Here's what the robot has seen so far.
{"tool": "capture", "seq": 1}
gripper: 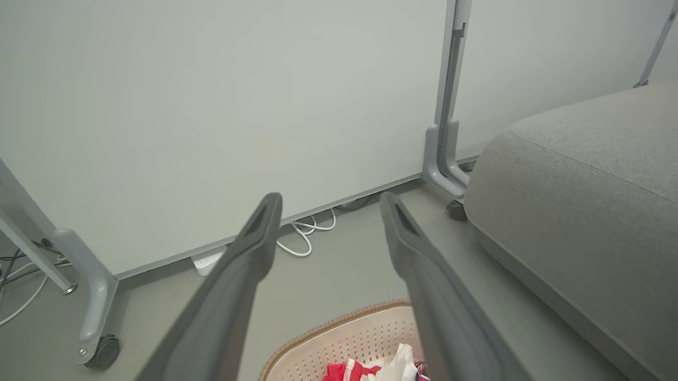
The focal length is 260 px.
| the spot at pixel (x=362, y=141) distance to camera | 71.2cm. |
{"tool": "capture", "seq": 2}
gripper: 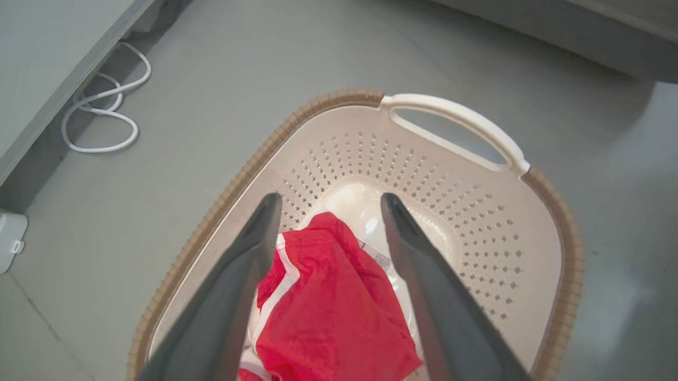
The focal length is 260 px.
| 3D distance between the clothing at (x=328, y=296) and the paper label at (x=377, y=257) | 8.5cm. |
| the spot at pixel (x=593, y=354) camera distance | 26.0cm. |
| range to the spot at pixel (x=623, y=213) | 29.7cm. |
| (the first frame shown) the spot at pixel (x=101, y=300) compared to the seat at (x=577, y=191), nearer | The seat at (x=577, y=191). |
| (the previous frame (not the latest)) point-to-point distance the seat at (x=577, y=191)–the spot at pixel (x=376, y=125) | 44.9cm. |
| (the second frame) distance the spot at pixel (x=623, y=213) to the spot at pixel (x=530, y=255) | 22.6cm. |
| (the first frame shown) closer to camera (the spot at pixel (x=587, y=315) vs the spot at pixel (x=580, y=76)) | The spot at pixel (x=587, y=315). |
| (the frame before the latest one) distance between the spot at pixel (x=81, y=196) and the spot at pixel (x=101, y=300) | 25.0cm. |
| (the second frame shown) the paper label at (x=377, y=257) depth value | 30.8cm. |
